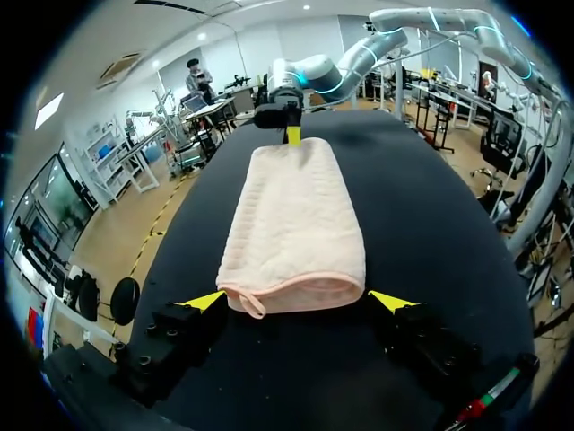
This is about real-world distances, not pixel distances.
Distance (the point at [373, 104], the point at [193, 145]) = 3.2 meters
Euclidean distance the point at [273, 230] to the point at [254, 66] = 4.3 meters
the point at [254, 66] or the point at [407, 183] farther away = the point at [254, 66]
